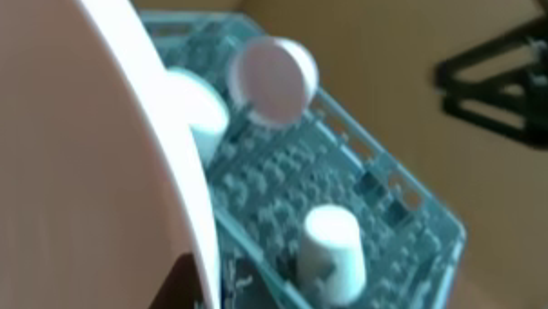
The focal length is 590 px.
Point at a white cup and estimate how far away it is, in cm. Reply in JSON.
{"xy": [329, 266], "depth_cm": 60.2}
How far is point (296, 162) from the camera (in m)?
0.822
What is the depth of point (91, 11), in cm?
7.2
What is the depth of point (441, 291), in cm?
67.0
